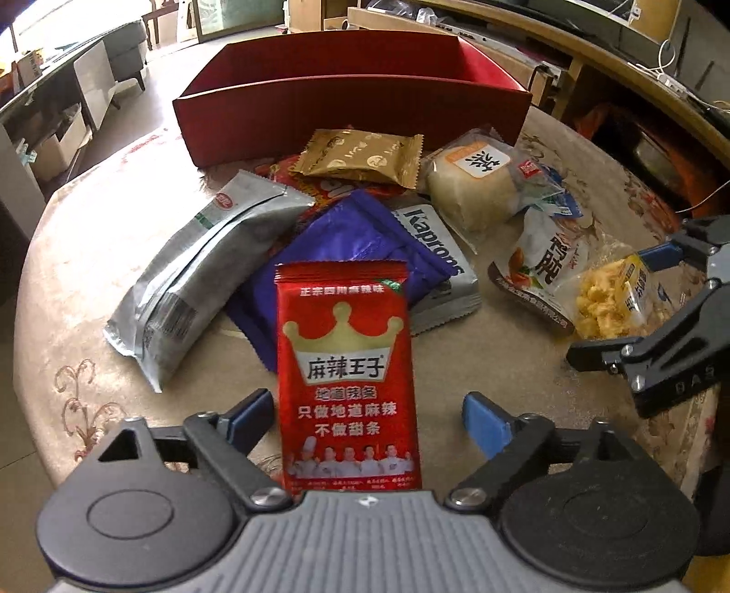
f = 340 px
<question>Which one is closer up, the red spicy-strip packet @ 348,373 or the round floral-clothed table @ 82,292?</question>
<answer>The red spicy-strip packet.</answer>
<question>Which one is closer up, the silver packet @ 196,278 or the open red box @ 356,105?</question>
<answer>The silver packet.</answer>
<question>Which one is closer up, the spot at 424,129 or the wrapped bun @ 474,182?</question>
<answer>The wrapped bun @ 474,182.</answer>
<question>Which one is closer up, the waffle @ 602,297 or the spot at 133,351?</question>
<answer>The spot at 133,351.</answer>
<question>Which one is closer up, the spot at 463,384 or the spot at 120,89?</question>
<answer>The spot at 463,384.</answer>
